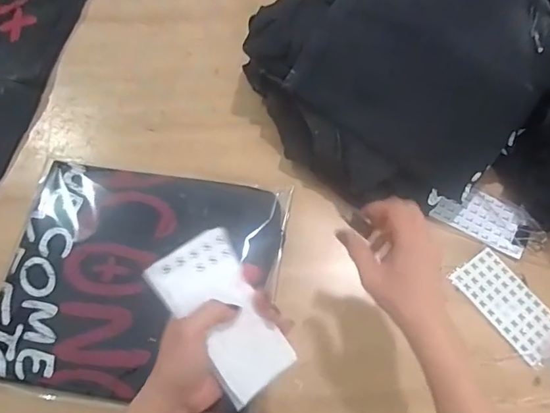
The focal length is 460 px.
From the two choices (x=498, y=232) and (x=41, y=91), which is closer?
(x=498, y=232)

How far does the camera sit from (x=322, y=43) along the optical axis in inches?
22.48

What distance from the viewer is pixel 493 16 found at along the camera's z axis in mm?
573

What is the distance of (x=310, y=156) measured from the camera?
59.3 centimetres

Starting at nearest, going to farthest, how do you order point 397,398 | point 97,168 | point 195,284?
point 195,284 < point 397,398 < point 97,168

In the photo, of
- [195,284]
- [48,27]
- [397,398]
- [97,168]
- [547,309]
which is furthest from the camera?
[48,27]

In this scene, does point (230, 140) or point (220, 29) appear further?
point (220, 29)

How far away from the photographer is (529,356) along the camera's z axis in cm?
51.8

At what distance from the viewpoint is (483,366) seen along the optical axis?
0.513 meters

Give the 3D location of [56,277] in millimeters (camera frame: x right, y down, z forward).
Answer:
(-254, 84, 555)

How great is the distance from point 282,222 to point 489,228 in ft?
0.889

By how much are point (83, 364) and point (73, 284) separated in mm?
92

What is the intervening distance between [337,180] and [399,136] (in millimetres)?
93

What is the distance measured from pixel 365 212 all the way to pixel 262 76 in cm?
27.0

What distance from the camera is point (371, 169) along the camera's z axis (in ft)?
1.867

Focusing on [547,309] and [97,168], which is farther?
[97,168]

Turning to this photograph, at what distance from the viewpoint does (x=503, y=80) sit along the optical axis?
21.53 inches

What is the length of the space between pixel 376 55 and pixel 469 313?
331mm

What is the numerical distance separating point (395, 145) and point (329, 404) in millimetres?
312

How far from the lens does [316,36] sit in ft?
1.881

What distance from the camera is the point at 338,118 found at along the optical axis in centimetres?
56.9

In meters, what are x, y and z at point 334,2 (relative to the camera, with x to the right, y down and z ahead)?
(0.075, -0.251, 0.578)

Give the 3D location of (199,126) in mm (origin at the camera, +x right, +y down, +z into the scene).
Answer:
(-106, -114, 675)
